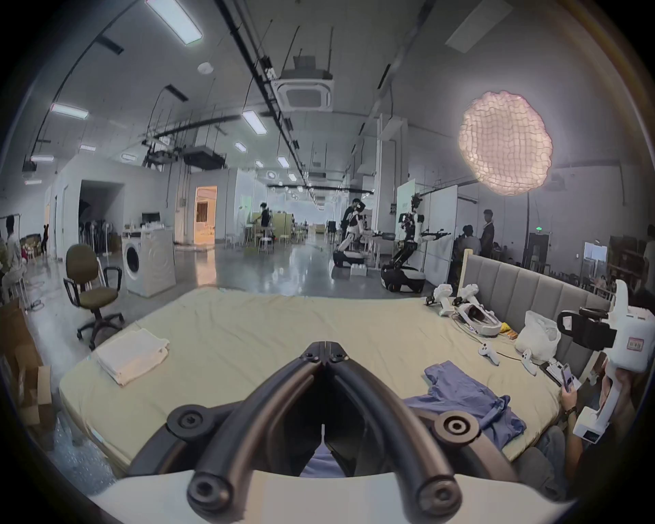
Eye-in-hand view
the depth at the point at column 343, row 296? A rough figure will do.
roughly 2.5 metres

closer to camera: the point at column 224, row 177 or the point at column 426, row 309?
the point at column 426, row 309

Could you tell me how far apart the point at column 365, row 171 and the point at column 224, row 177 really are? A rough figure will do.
roughly 5.4 metres

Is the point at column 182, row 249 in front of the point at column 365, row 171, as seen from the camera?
yes

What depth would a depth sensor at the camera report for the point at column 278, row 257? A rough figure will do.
roughly 5.0 metres

